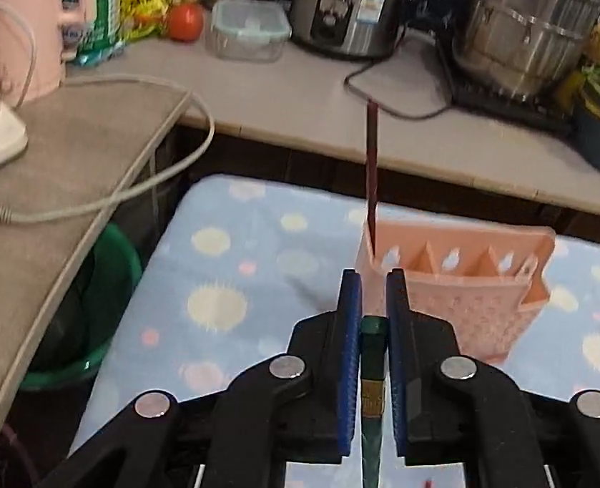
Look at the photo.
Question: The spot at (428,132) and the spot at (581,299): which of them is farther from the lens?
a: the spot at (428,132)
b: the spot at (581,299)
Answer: a

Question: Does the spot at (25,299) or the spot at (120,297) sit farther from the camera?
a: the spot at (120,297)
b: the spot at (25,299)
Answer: a

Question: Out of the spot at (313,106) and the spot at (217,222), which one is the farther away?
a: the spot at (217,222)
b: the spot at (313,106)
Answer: b

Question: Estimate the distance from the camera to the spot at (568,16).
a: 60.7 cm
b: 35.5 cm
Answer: a

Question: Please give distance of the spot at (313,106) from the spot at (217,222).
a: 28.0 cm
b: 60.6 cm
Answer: a

